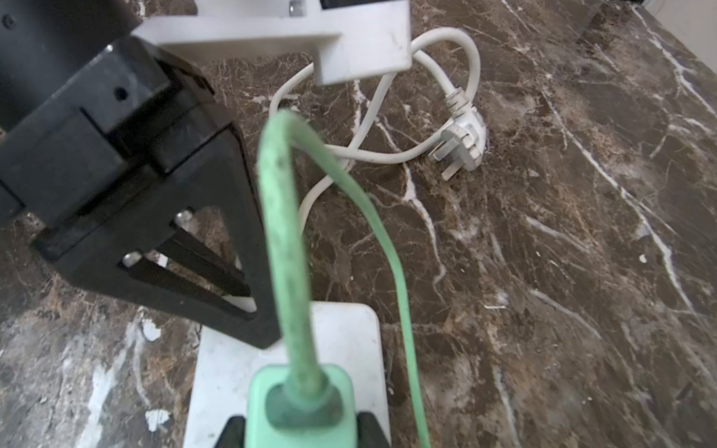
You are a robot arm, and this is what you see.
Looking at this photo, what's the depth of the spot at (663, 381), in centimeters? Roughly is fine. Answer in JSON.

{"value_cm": 22}

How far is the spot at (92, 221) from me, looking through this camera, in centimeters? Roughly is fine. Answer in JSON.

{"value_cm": 9}

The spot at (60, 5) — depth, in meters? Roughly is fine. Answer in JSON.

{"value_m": 0.09}

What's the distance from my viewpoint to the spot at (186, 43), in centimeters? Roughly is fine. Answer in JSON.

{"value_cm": 10}

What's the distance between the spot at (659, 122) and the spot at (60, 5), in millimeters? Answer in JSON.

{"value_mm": 444}

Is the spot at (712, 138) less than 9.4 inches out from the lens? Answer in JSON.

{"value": false}

